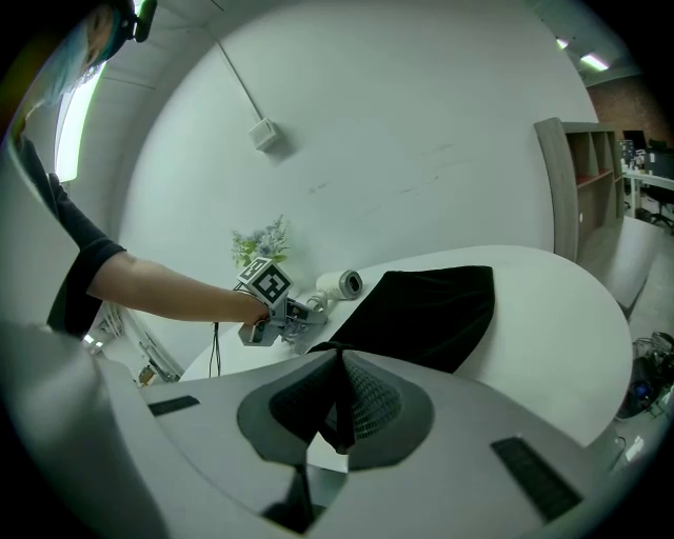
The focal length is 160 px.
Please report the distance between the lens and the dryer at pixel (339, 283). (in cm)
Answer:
approx. 38.0 cm
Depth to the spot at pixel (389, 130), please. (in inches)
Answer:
approx. 15.5 in
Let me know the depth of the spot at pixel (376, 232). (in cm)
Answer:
approx. 52.3 cm
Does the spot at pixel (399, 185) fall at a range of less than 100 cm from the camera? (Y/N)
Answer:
Y
